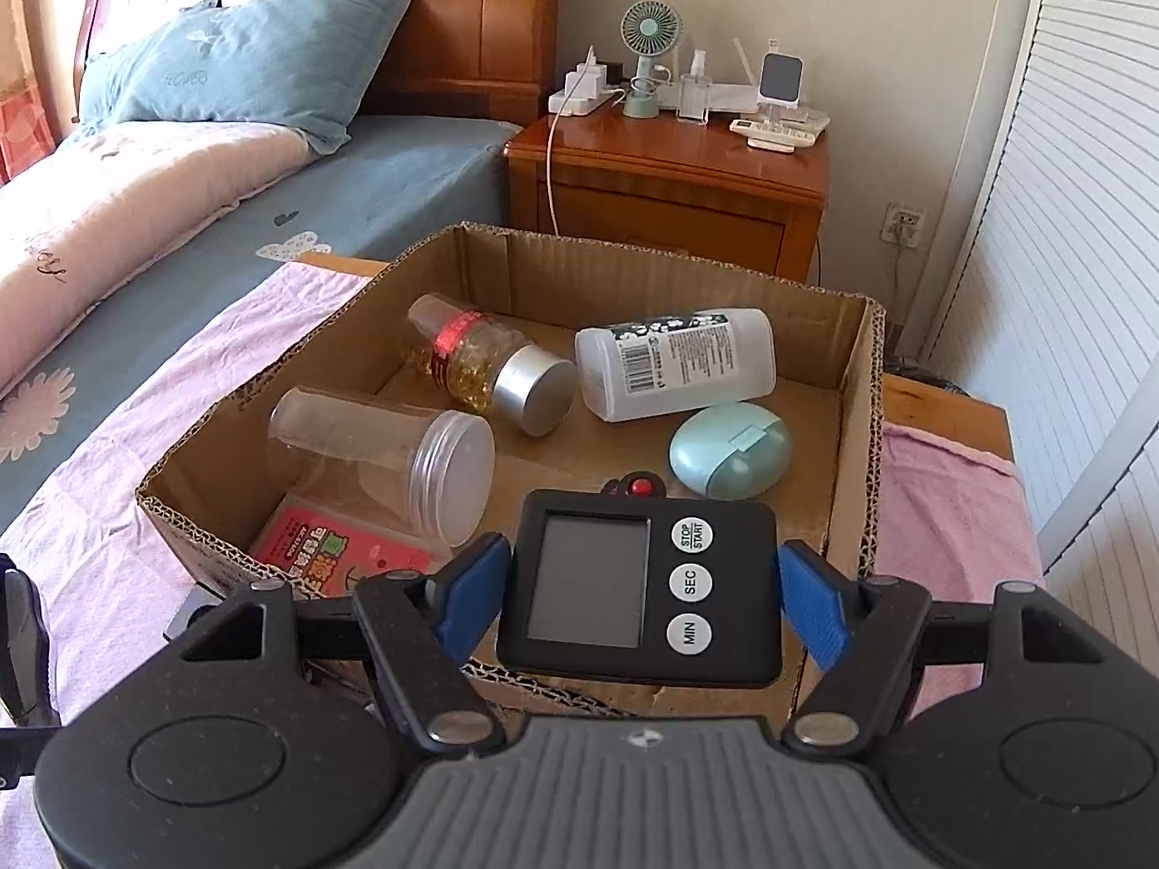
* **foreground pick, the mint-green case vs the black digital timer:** the black digital timer
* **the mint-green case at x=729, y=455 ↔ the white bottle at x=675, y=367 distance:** 45 mm
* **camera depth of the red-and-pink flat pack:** 224 mm
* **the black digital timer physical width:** 57 mm
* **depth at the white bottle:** 270 mm
